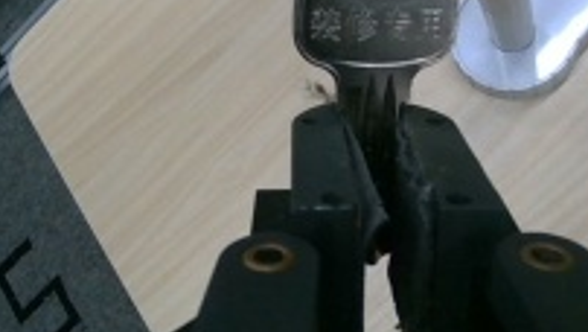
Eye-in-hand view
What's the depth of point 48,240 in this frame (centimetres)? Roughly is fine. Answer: 117
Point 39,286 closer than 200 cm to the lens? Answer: Yes
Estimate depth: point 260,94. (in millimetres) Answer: 345
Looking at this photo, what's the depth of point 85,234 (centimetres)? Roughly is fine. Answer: 114
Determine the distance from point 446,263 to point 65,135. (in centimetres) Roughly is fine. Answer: 35
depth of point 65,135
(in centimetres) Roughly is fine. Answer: 39
